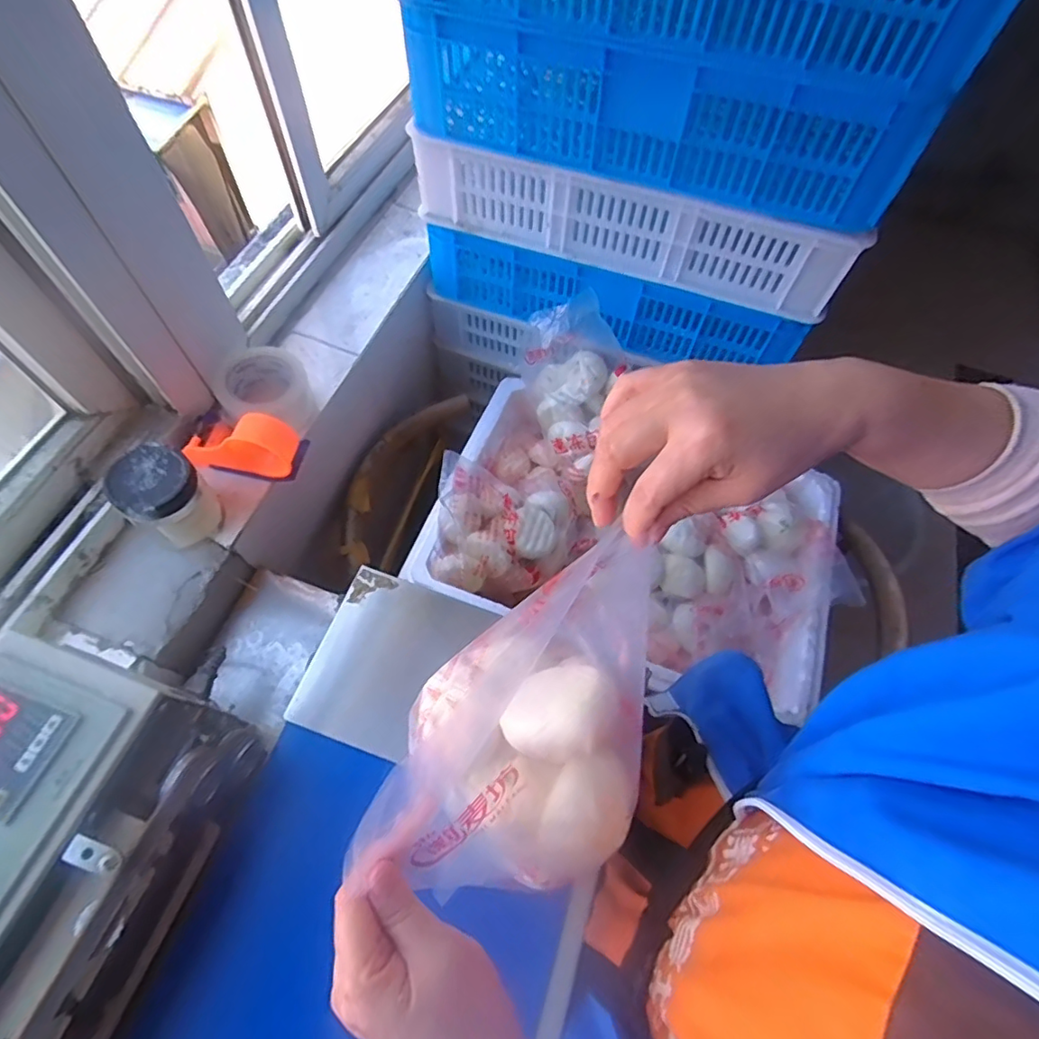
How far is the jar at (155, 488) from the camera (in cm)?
62.0
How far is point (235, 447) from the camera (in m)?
0.649
